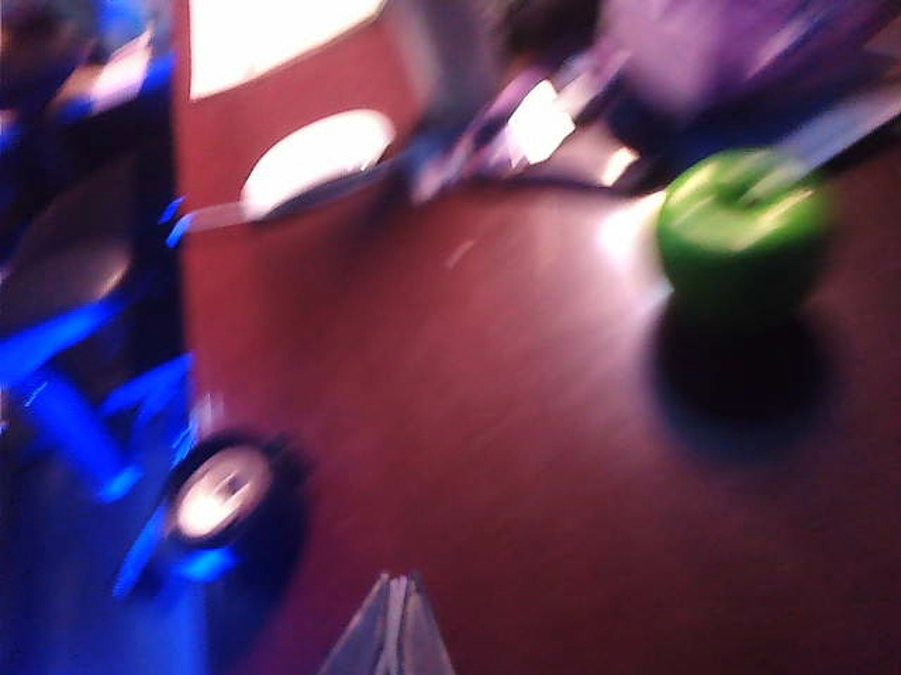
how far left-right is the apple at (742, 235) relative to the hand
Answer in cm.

12.1 right

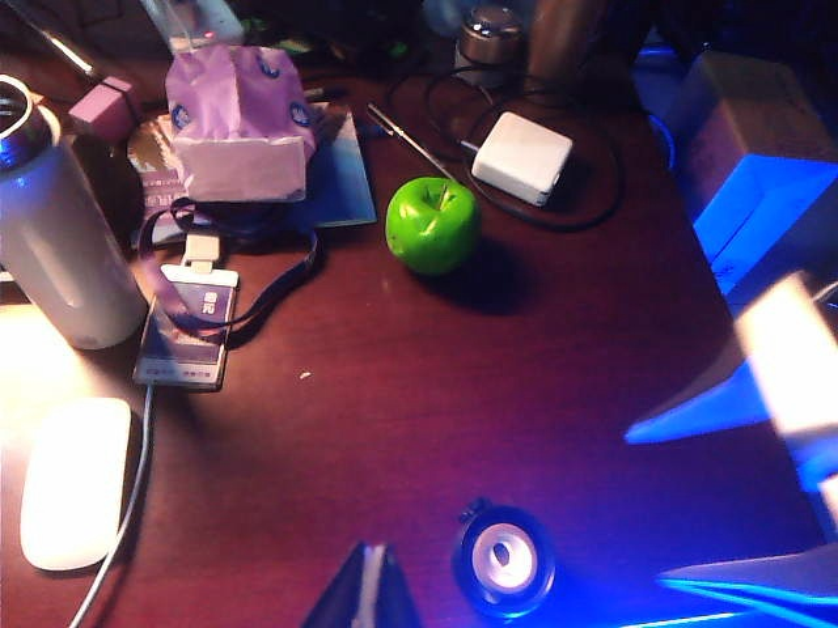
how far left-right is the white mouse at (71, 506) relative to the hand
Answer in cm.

22.1 left

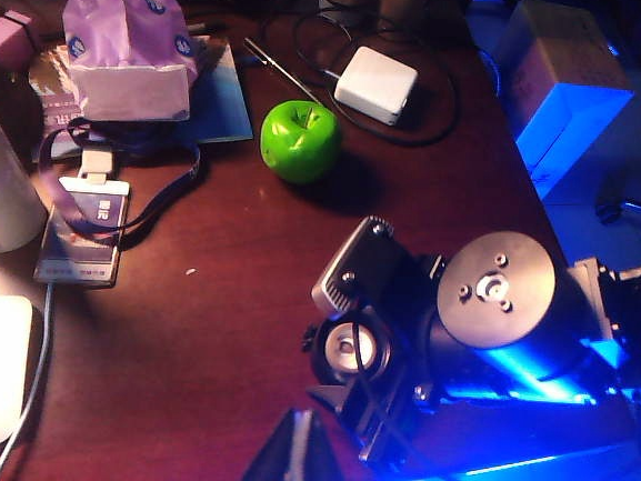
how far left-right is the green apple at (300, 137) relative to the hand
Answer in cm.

4.1 left

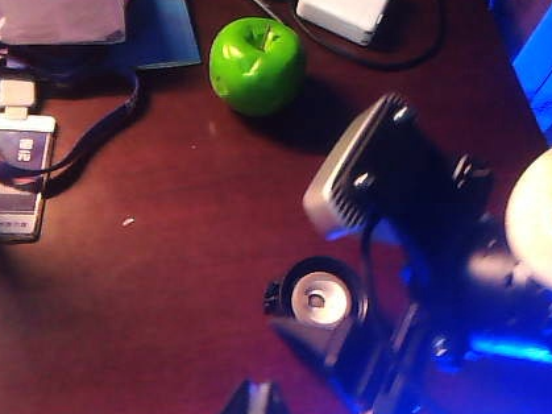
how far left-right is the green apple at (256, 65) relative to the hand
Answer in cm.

4.1 left

